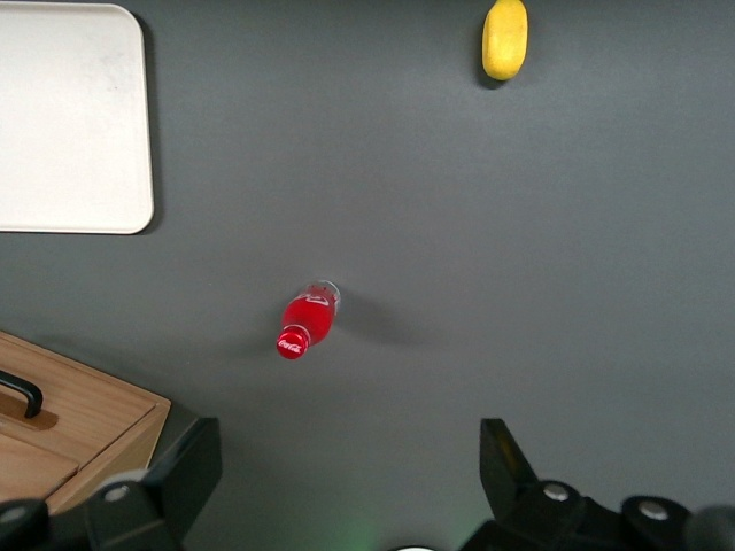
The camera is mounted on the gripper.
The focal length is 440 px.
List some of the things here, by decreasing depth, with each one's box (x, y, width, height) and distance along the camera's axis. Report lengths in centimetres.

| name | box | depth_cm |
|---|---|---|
| white tray | [0, 2, 153, 231] | 54.9 |
| wooden box | [0, 333, 170, 180] | 50.8 |
| yellow fruit | [482, 0, 46, 80] | 48.2 |
| red Coca-Cola bottle | [277, 280, 63, 79] | 44.6 |

